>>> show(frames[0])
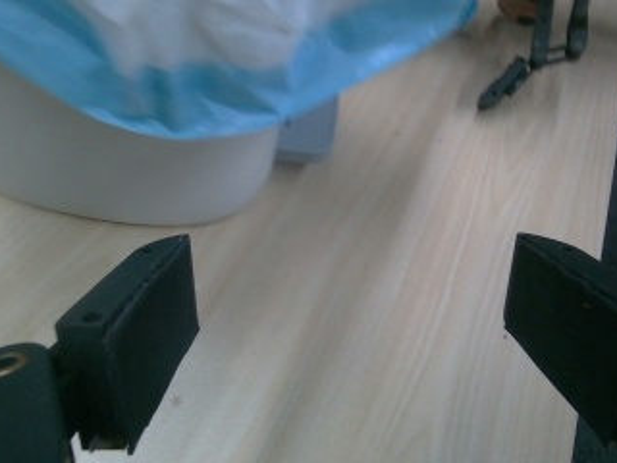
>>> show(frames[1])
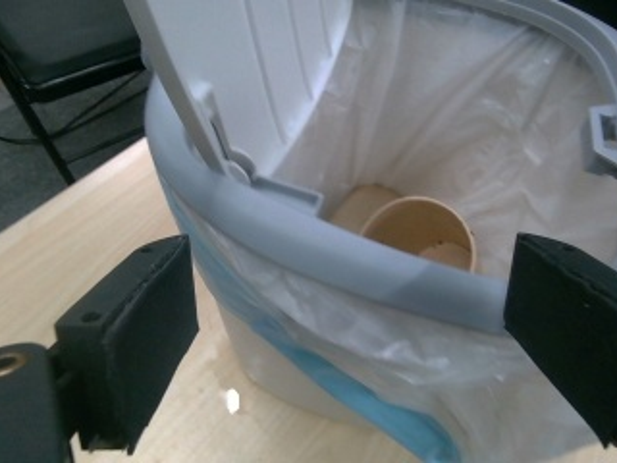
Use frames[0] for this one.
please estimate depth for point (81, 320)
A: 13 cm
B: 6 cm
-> B: 6 cm
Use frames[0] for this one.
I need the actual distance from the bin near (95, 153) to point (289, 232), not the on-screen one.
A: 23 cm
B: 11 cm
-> B: 11 cm
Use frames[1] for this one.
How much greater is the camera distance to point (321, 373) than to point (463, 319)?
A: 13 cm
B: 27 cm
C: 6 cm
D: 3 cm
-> C: 6 cm
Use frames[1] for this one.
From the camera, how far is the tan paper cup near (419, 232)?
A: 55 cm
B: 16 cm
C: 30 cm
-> C: 30 cm
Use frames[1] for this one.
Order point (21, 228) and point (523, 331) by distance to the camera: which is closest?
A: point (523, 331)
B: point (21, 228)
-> A: point (523, 331)
